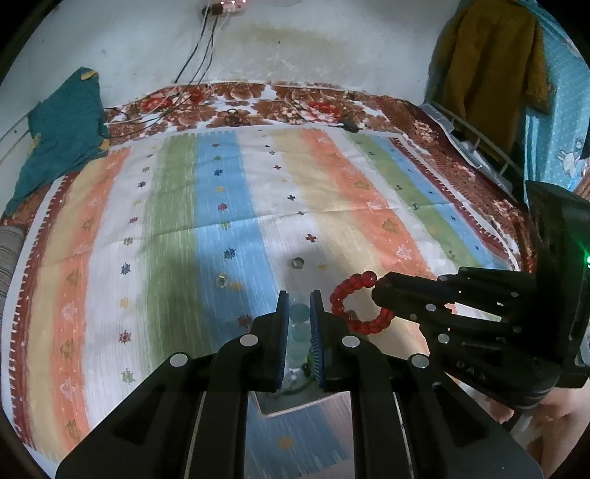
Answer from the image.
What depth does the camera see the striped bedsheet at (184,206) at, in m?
0.401
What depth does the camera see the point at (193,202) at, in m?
0.413
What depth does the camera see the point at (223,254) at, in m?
0.355
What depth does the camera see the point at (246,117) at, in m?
0.681
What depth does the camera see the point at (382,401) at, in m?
0.048
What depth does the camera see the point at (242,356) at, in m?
0.068
